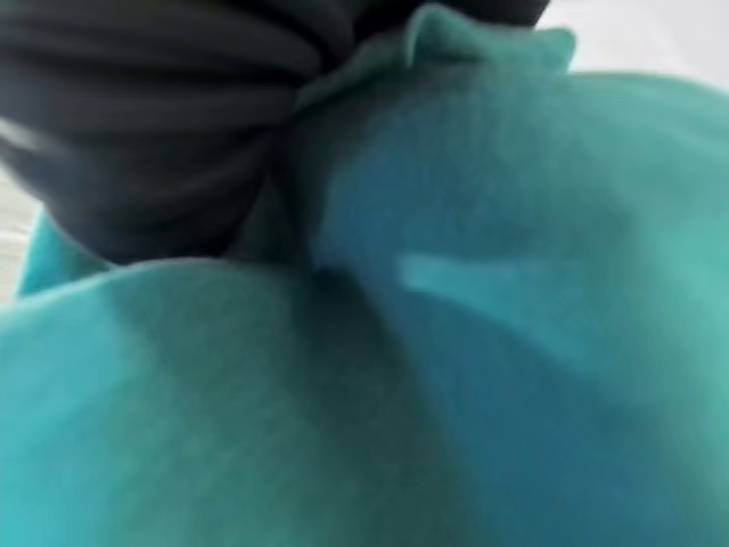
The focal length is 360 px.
The distance from the camera to point 111,76 comes out to 52mm.
The distance from point 156,365 to point 111,76 is 43mm.
The range from the camera to point 449,194 is 55mm.
